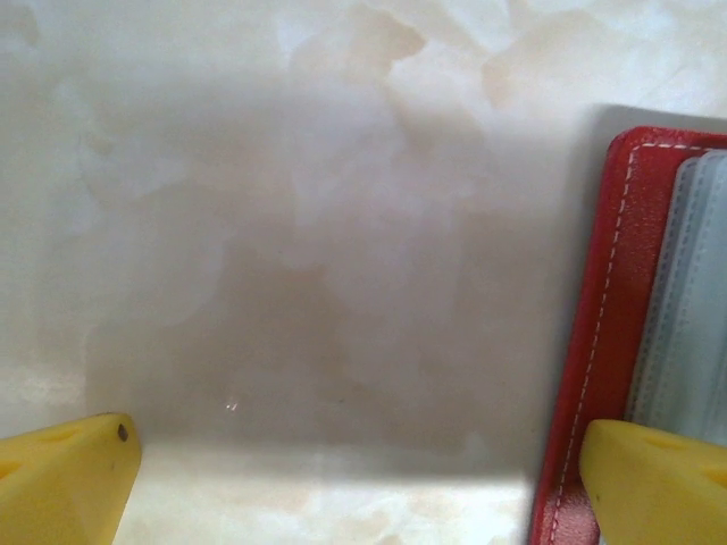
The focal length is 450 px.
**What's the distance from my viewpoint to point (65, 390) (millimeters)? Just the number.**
94

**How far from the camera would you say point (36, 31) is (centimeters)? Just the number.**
7.9

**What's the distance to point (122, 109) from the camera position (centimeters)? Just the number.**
8.3

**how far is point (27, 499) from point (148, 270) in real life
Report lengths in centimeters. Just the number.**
4.2

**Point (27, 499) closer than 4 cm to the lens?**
nope

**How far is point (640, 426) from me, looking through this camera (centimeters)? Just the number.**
8.7

